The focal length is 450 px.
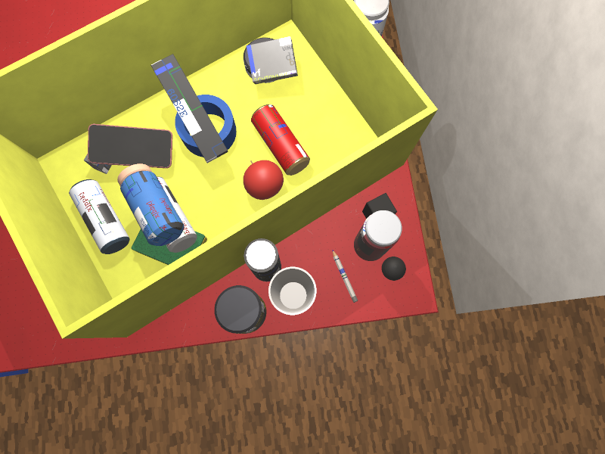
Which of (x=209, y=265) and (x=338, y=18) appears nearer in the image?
(x=209, y=265)

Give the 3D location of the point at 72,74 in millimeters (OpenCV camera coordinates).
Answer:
(-377, -250, 730)

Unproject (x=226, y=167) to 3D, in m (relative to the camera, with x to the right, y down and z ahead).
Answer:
(-0.146, -0.114, 0.857)

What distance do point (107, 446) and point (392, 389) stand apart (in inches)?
37.92

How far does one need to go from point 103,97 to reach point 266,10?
13.80 inches

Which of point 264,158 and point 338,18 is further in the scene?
point 264,158

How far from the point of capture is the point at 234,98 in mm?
891

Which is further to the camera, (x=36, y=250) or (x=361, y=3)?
(x=361, y=3)

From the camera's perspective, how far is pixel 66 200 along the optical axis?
2.754 ft

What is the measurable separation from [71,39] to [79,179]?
0.892 ft

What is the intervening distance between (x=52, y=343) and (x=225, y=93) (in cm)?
56.2

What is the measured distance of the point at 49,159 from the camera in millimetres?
858

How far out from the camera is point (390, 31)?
1.839m

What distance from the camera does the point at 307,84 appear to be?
0.900 metres

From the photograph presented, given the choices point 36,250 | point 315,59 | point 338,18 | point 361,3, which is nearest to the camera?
point 36,250

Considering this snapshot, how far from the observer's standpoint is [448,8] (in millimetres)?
1314

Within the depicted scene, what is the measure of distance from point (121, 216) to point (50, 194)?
12.9 cm

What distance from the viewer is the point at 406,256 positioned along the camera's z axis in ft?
2.698

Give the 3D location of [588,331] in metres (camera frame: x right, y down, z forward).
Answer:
(1.004, 0.365, 1.563)

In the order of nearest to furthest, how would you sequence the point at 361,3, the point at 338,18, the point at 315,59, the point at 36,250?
the point at 36,250, the point at 338,18, the point at 361,3, the point at 315,59

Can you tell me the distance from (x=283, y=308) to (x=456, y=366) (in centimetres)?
102.7

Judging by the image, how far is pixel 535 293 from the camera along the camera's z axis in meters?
1.041

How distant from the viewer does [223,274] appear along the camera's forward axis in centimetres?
78.9
